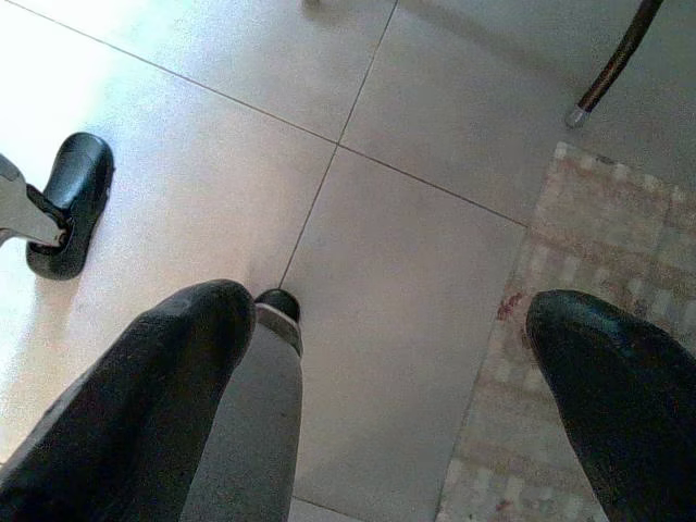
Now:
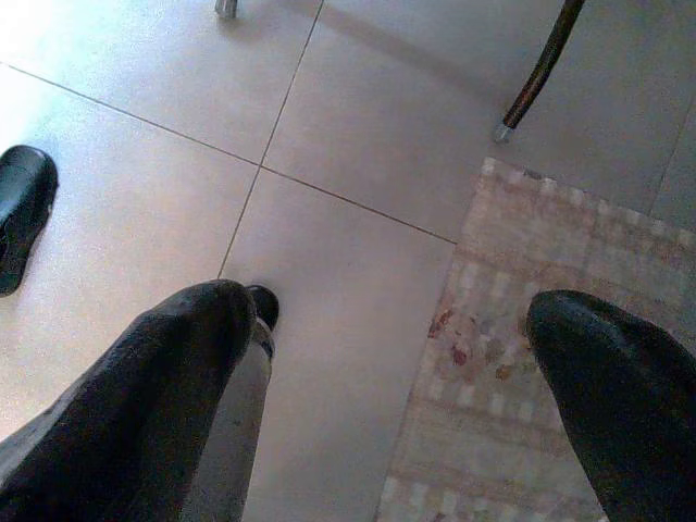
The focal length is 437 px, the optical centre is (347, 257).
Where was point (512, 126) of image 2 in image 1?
[588, 110]
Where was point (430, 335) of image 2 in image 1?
[498, 317]
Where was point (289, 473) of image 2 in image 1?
[356, 450]
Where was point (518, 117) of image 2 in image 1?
[594, 102]
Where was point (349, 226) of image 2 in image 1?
[422, 206]
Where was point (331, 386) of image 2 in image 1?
[399, 365]
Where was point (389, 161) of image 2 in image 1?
[464, 143]
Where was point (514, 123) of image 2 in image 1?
[590, 107]
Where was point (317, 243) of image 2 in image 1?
[390, 221]
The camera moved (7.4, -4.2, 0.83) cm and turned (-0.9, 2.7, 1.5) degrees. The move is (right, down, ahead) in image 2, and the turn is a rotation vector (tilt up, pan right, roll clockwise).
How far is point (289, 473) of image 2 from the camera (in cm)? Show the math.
Same point in image 1: (356, 450)
Lens distortion: small
With the camera's turn undone = (356, 450) rotated by (0.9, -2.7, -1.5) degrees = (340, 442)
Parallax in x = 340 - 289 = 51 px
Pixels from centre = 340 - 347 = -7 px
Depth = (focal length * move right - pixels from centre * move ahead) / parallax = (437 * 7.4 - (-7) * 0.83) / 51 = (3233.8 - (-5.81)) / 51 = 3239.61 / 51 = 63.5 cm
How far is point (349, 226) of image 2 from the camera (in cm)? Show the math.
Same point in image 1: (422, 206)
Lens distortion: small
With the camera's turn undone = (422, 206) rotated by (0.9, -2.7, -1.5) degrees = (400, 198)
Parallax in x = 400 - 349 = 51 px
Pixels from centre = 400 - 347 = 53 px
Depth = (focal length * move right - pixels from centre * move ahead) / parallax = (437 * 7.4 - 53 * 0.83) / 51 = (3233.8 - 43.99) / 51 = 3189.81 / 51 = 62.5 cm
